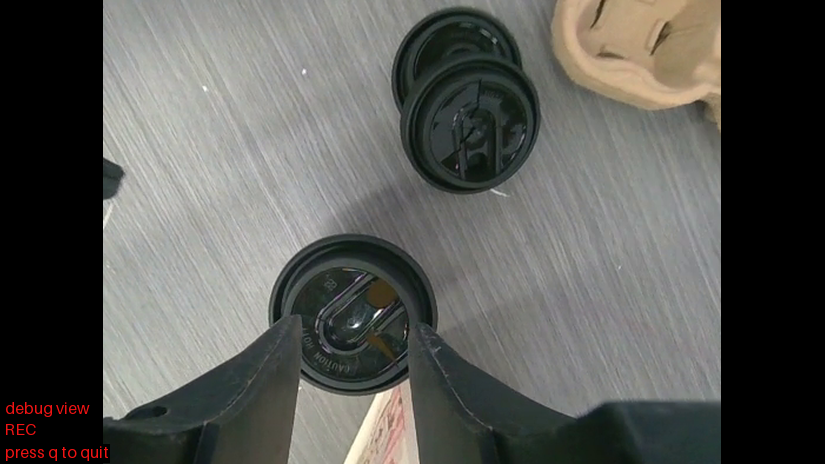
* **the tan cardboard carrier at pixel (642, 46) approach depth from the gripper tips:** 22.5 cm.
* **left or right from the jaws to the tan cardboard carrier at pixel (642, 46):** Right.
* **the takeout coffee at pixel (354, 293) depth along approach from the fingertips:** 6.0 cm.
